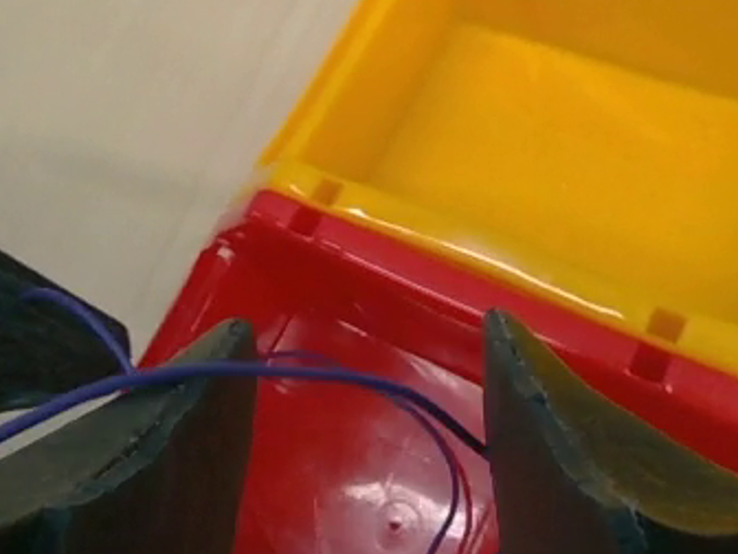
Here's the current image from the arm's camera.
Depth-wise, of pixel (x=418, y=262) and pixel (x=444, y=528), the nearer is pixel (x=418, y=262).
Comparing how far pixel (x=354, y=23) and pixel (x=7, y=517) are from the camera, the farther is pixel (x=354, y=23).
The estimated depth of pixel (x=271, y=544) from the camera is 26.9 centimeters.
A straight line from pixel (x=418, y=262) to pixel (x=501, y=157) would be 10.1 centimeters long.
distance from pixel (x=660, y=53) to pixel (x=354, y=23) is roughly 9.9 centimeters
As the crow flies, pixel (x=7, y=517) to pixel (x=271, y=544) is 21.0 centimeters.
